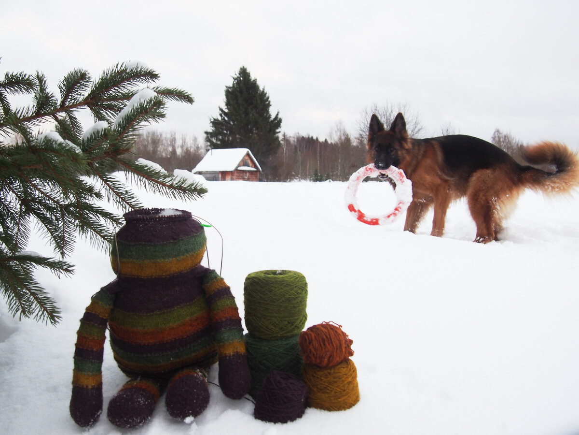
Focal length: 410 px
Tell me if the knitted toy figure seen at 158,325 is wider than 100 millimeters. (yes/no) Yes.
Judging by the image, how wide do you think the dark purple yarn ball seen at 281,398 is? ~78 millimeters.
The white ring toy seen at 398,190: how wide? ~281 millimeters.
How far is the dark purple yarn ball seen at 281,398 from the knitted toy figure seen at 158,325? ~195 millimeters.
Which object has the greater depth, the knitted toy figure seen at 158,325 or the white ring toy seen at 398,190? The white ring toy.
